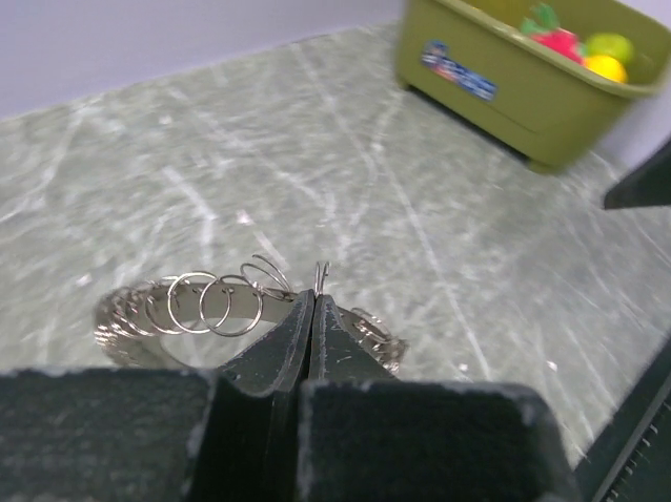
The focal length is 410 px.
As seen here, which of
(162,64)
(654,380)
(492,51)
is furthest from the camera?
(162,64)

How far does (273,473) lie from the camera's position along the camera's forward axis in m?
0.062

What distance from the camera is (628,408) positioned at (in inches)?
17.31

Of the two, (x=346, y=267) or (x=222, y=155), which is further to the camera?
(x=222, y=155)

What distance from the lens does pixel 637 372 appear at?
0.465 m

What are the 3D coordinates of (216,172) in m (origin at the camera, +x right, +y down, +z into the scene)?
(-0.151, -0.099, 0.519)

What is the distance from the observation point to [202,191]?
498 mm

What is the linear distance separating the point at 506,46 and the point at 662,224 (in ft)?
1.201

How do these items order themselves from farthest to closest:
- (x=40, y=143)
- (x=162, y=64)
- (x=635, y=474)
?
(x=162, y=64), (x=40, y=143), (x=635, y=474)

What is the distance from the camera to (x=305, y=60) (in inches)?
27.20

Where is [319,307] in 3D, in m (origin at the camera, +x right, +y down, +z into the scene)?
(-0.005, 0.017, 0.127)

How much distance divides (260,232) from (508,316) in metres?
0.304

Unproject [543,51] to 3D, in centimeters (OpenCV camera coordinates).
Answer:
(25.5, -24.4, 50.2)

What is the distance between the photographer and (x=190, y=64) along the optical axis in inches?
24.73

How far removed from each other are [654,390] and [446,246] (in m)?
0.280

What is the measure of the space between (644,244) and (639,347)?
0.180 meters

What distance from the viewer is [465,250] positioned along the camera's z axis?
0.520 meters

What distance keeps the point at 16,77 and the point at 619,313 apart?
792 millimetres

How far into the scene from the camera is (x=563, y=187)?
62.6 centimetres

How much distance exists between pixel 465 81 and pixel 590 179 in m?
0.258

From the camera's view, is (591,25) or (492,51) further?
(591,25)

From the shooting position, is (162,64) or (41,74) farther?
(162,64)

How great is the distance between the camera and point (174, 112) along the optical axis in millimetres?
566
